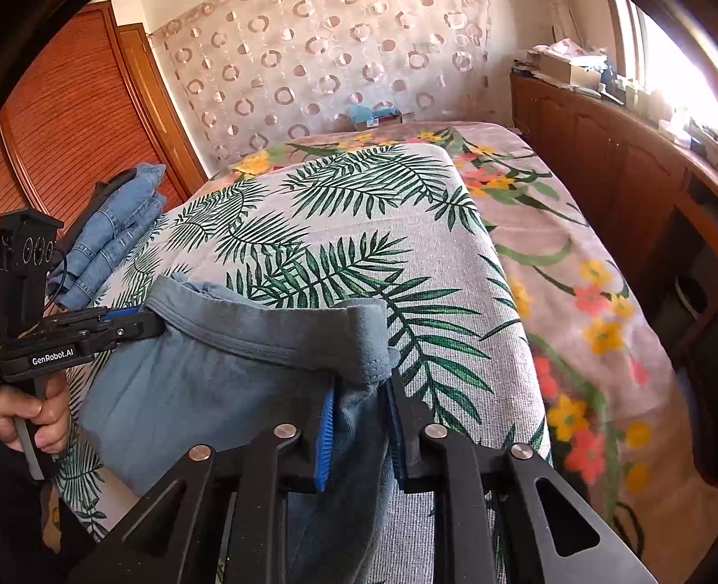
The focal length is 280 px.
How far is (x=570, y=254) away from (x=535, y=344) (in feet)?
0.852

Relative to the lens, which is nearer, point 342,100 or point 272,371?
point 272,371

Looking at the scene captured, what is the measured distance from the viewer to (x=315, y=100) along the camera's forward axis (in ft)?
5.271

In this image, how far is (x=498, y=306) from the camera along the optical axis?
0.468 feet

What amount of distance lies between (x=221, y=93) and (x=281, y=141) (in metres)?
0.623

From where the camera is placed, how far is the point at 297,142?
1.228 m

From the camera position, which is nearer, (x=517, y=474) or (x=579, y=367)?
(x=517, y=474)

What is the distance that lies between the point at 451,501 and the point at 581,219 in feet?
2.645

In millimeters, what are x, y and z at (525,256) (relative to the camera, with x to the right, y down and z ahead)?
(340, -77, 510)

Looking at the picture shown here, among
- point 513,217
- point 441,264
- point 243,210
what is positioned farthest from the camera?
point 513,217

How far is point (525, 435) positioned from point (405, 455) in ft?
0.218

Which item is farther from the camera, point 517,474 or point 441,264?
point 441,264

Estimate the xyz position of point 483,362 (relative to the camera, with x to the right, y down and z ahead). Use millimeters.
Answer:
(60, 33, 125)

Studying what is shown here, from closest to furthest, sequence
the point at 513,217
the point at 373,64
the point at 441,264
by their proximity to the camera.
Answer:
the point at 441,264
the point at 513,217
the point at 373,64

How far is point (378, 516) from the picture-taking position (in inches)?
3.34

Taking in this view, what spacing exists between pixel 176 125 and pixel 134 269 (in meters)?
2.115

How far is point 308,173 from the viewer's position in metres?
0.331

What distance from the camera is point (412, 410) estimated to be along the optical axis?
8.6 cm

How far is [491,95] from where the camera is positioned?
4.655 feet

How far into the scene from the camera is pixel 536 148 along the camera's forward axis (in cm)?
134.2

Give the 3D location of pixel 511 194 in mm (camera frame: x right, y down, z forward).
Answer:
(410, -268, 658)

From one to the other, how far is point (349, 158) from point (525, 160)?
0.764m

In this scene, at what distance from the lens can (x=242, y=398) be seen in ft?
0.441
